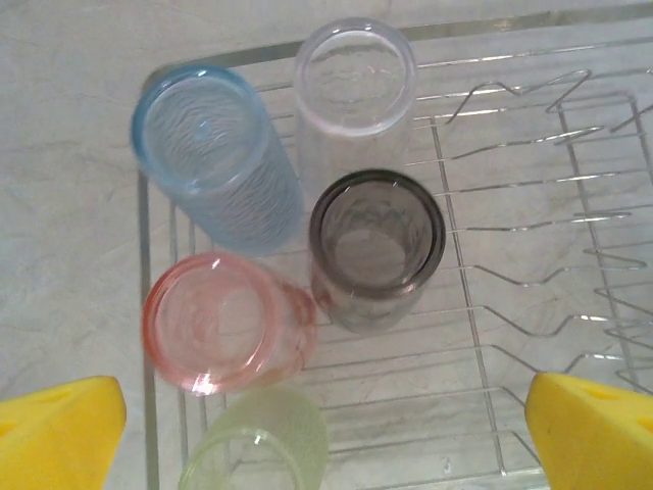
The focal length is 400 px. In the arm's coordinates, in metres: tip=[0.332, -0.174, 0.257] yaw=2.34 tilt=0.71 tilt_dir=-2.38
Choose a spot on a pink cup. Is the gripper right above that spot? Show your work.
Pink cup: pixel (228, 326)
Going straight down, the gripper lands at: (321, 365)
Gap right in the picture ≈ -0.041 m
Gap up in the picture ≈ 0.021 m
Picture right, in the arm's axes = (cos(yaw), sin(yaw)) = (cos(2.34), sin(2.34)) = (-0.696, 0.718)
Picture up, in the arm's axes = (-sin(yaw), cos(yaw)) = (-0.718, -0.696)
Move = gap right · picture right + gap up · picture up = -0.041 · (-0.696, 0.718) + 0.021 · (-0.718, -0.696) = (0.013, -0.044) m
Goal = tip + move = (0.332, -0.174) + (0.013, -0.044) = (0.345, -0.218) m
Length of the move = √(0.013² + (-0.044)²) = 0.046 m
Lined up (within 0.02 m)? 0.046 ≥ 0.02, so no
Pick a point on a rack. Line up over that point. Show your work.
Rack: pixel (532, 152)
Going straight down, the gripper lands at: (321, 365)
Gap right in the picture ≈ 0.189 m
Gap up in the picture ≈ 0.180 m
Picture right, in the arm's axes = (cos(yaw), sin(yaw)) = (cos(2.34), sin(2.34)) = (-0.696, 0.718)
Picture up, in the arm's axes = (-sin(yaw), cos(yaw)) = (-0.718, -0.696)
Move = gap right · picture right + gap up · picture up = 0.189 · (-0.696, 0.718) + 0.180 · (-0.718, -0.696) = (-0.261, 0.010) m
Goal = tip + move = (0.332, -0.174) + (-0.261, 0.010) = (0.071, -0.164) m
Length of the move = √((-0.261)² + 0.010²) = 0.261 m
Lined up to begin with (within 0.02 m)? 0.261 ≥ 0.02, so no
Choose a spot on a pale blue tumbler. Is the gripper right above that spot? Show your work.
Pale blue tumbler: pixel (205, 138)
Going straight down, the gripper lands at: (321, 365)
Gap right in the picture ≈ -0.054 m
Gap up in the picture ≈ 0.108 m
Picture right, in the arm's axes = (cos(yaw), sin(yaw)) = (cos(2.34), sin(2.34)) = (-0.696, 0.718)
Picture up, in the arm's axes = (-sin(yaw), cos(yaw)) = (-0.718, -0.696)
Move = gap right · picture right + gap up · picture up = -0.054 · (-0.696, 0.718) + 0.108 · (-0.718, -0.696) = (-0.040, -0.114) m
Goal = tip + move = (0.332, -0.174) + (-0.040, -0.114) = (0.292, -0.288) m
Length of the move = √((-0.040)² + (-0.114)²) = 0.121 m
Lined up (within 0.02 m)? 0.121 ≥ 0.02, so no
